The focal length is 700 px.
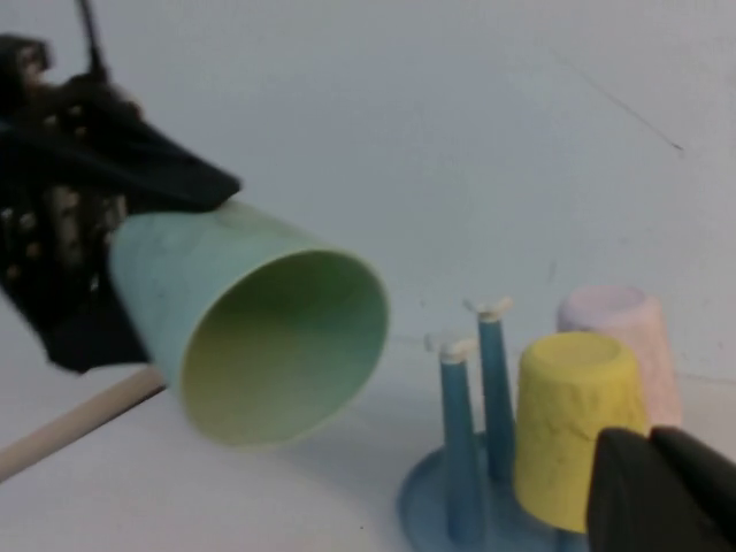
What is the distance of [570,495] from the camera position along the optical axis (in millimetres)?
363

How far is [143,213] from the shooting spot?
0.801 ft

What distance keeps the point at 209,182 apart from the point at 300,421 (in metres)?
0.089

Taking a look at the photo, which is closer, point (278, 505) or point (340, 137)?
point (278, 505)

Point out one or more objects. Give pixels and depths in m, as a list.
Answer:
- cup stand [430,500]: 0.498 m

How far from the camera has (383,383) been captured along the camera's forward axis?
69.1 centimetres

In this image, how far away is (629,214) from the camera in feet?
1.980

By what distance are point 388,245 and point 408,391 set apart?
167 millimetres

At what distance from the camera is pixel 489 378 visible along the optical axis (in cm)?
48.7

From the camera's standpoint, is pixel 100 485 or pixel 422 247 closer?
pixel 100 485

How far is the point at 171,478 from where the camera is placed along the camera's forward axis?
0.582m

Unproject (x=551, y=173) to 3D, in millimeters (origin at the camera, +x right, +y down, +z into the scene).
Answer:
(166, -106, 626)

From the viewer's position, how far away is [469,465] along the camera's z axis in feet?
1.456

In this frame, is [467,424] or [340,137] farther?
[340,137]

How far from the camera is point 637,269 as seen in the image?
2.024 ft

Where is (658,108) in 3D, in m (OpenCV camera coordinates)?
(0.234, -0.146, 0.562)

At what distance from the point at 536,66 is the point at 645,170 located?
0.128m

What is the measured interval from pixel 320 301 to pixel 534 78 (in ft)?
1.422
